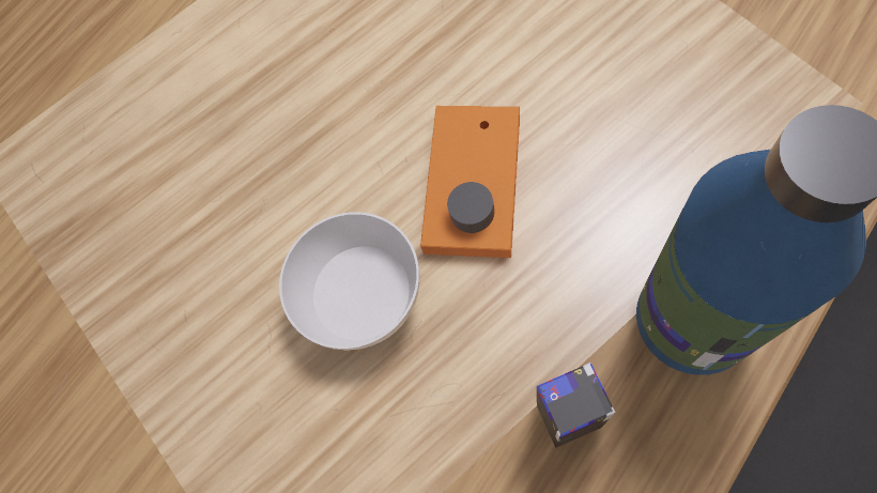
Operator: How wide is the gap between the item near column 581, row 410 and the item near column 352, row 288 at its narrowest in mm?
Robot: Approximately 75 mm.
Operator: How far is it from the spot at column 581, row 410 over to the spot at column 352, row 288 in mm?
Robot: Approximately 150 mm.
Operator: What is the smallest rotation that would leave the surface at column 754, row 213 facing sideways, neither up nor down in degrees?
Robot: Approximately 25 deg.
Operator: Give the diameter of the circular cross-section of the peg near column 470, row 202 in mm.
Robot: Approximately 24 mm.
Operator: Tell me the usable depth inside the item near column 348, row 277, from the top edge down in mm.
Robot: Approximately 26 mm.
